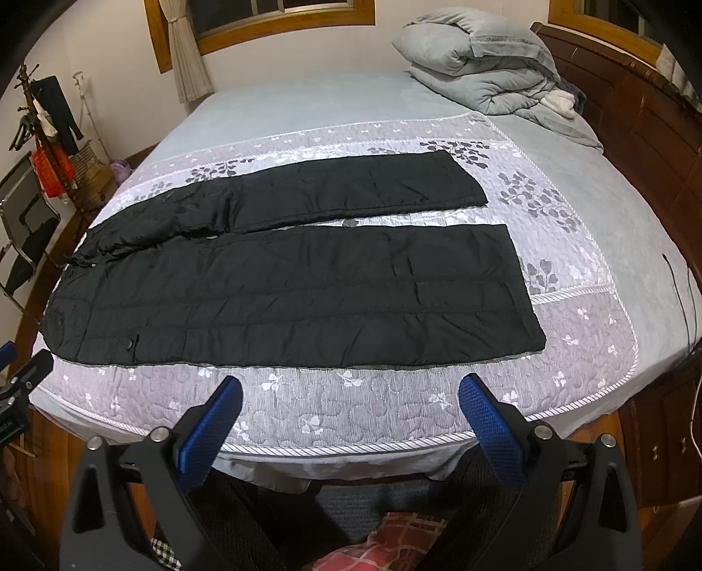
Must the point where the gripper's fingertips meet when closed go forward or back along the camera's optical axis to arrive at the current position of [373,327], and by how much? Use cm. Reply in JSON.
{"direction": "forward", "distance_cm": 15.8}

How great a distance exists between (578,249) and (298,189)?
507 millimetres

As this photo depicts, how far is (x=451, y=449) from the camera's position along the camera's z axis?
244 millimetres

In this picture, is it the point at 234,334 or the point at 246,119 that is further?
the point at 246,119

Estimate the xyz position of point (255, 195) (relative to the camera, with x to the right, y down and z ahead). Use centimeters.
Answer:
(-17.0, -18.3, 43.4)

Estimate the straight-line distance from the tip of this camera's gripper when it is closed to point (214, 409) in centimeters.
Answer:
6.8

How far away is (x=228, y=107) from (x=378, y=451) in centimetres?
138.2

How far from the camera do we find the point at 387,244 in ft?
1.130

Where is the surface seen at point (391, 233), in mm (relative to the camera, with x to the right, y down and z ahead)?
(56, -89, 356)

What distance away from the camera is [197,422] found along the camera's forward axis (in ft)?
0.247

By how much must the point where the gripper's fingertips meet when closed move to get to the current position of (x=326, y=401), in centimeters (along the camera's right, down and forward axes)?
(-2.6, 6.9, 13.0)

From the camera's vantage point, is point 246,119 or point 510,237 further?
point 246,119

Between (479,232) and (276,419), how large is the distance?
35.7 centimetres

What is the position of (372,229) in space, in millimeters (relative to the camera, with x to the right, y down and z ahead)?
(30, -94, 363)

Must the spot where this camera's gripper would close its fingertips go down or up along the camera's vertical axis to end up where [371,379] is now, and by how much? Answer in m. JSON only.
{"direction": "down", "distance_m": 0.048}

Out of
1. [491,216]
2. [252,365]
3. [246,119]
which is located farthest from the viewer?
[246,119]

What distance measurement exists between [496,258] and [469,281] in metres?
0.060

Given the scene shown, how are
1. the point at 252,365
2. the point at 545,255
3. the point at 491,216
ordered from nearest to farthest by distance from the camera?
the point at 252,365 < the point at 545,255 < the point at 491,216

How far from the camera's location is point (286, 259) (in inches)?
13.51

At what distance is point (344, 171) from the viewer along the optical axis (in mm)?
461

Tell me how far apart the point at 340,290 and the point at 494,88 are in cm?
99.3

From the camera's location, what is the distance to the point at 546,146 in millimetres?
572

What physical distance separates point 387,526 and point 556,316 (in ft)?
1.306

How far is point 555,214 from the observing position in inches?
15.32

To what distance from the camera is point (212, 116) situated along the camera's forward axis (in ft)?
2.874

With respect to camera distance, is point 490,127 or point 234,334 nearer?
point 234,334

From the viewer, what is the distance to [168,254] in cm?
35.9
